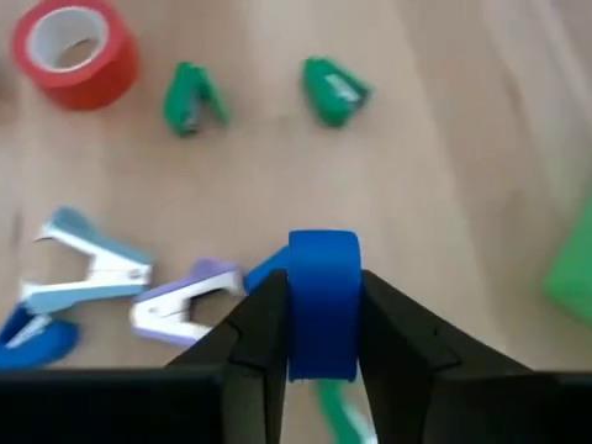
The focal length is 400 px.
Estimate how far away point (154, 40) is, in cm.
24.5
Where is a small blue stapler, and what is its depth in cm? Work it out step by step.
Location: (324, 296)
Edges: (323, 230), (323, 378)
Size in the image = 378 - 230 = 148 px
Actual size ≈ 3.8 cm
Distance = focal length · actual size / size in the image = 400 · 3.8 / 148 = 10.3 cm
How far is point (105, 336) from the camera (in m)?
0.198
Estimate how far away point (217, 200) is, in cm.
21.6
